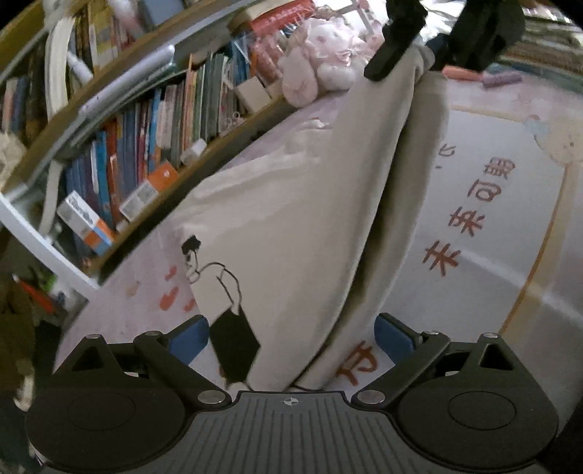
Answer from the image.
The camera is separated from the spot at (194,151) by 0.51 metres.
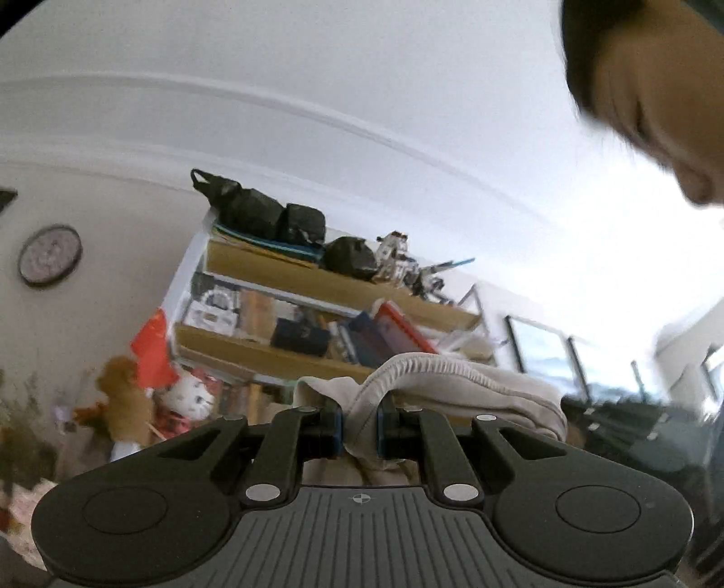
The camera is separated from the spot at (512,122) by 1.04 metres.
